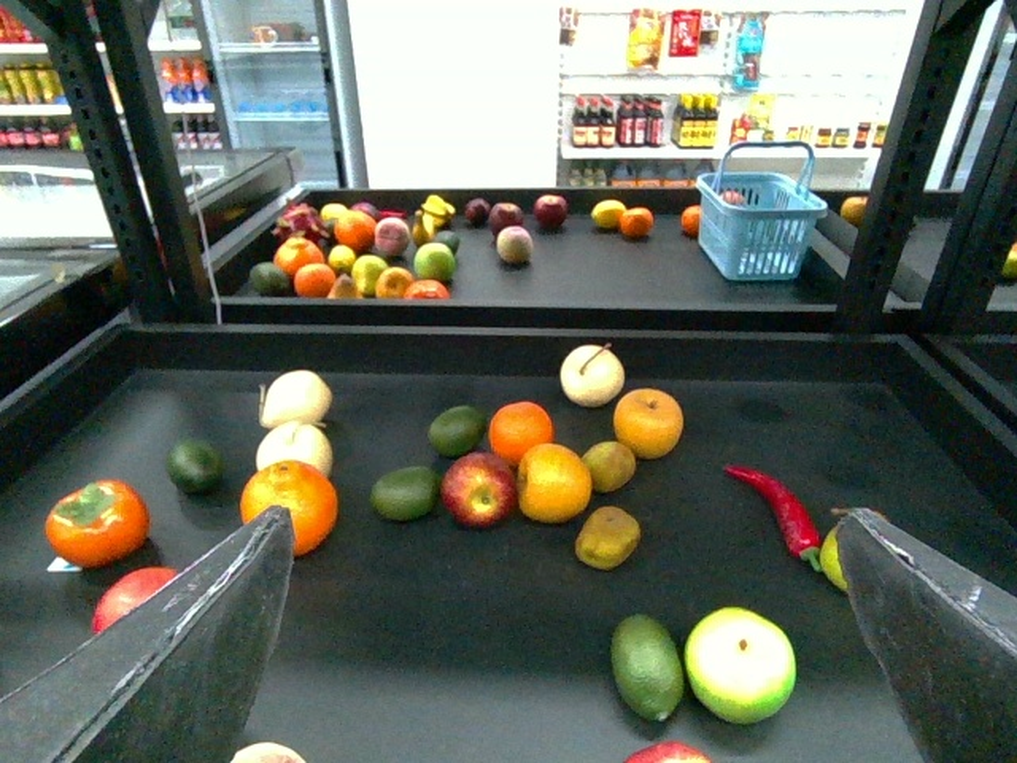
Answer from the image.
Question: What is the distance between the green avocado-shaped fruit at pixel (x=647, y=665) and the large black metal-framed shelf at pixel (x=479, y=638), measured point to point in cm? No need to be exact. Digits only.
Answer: 16

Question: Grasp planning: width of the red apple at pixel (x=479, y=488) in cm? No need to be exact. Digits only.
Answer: 8

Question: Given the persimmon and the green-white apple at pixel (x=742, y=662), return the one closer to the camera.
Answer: green-white apple

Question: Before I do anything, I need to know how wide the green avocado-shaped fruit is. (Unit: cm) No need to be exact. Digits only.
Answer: 6

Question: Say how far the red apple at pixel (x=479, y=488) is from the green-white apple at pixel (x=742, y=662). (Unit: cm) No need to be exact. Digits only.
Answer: 30

